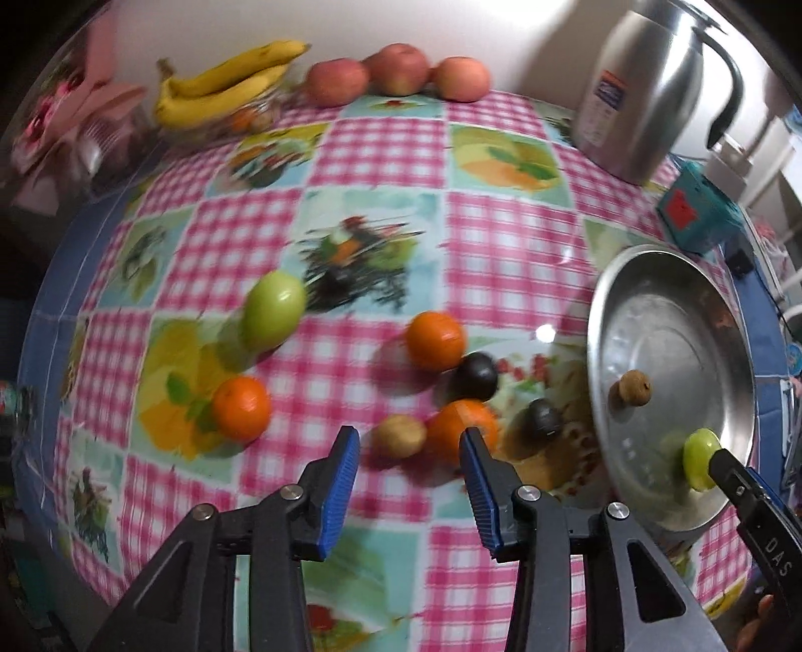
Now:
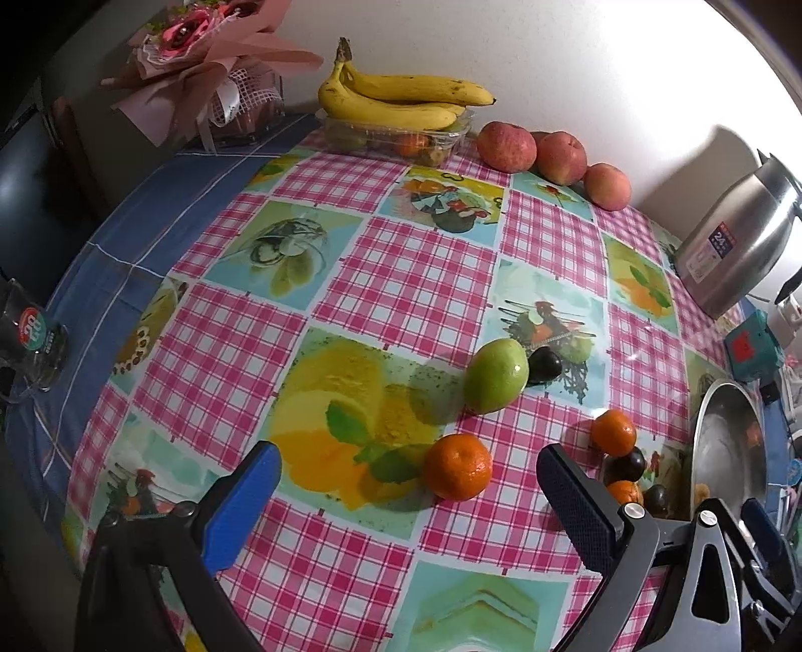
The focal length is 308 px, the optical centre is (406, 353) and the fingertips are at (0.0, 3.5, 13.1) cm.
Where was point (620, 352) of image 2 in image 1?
[464, 242]
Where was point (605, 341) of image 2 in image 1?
[439, 234]
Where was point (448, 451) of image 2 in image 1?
[219, 394]
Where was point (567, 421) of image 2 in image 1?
[379, 338]
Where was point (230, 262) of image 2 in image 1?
[111, 287]
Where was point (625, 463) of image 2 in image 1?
[461, 377]
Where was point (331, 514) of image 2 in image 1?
[179, 468]
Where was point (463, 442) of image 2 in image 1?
[232, 383]
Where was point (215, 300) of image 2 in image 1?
[103, 321]
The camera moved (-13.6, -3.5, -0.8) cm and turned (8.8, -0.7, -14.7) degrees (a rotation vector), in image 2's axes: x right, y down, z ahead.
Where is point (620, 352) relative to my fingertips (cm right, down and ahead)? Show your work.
Same point in image 1: (464, 242)
Lens distortion: too large to triangulate
Depth by eye ~ 23.4 cm
Right of the camera ~ 19.7 cm
Down from the camera ~ 0.0 cm
Offset = (right, down, depth) - fingertips = (19.7, 0.0, 23.4) - (0.0, 3.5, 13.1) = (19.7, -3.5, 10.3) cm
Between the fingers? no
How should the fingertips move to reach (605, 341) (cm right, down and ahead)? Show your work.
Same point in image 1: (439, 234)
Lens distortion: too large to triangulate
Depth by eye ~ 23.8 cm
Right of the camera ~ 18.1 cm
Down from the camera ~ -1.1 cm
Offset = (right, down, depth) - fingertips = (18.1, -1.1, 23.8) - (0.0, 3.5, 13.1) = (18.1, -4.6, 10.7) cm
Between the fingers? no
